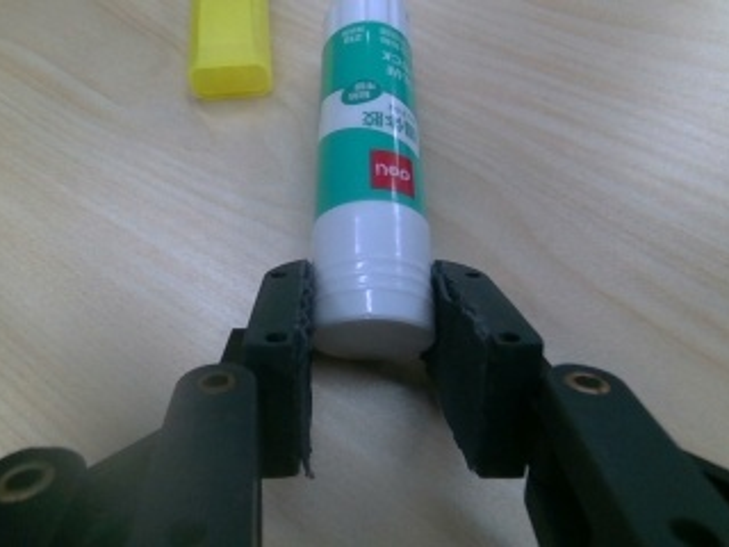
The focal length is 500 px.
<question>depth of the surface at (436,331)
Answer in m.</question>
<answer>0.089 metres.</answer>
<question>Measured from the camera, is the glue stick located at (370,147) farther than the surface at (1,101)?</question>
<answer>No.</answer>
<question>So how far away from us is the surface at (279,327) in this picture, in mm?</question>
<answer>73 millimetres.</answer>
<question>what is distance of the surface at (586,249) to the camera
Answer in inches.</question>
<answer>5.1 inches.</answer>
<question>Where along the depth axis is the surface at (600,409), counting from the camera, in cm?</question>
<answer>6.4 centimetres.</answer>
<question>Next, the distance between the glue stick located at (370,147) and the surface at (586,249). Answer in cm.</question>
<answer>6.8 centimetres.</answer>
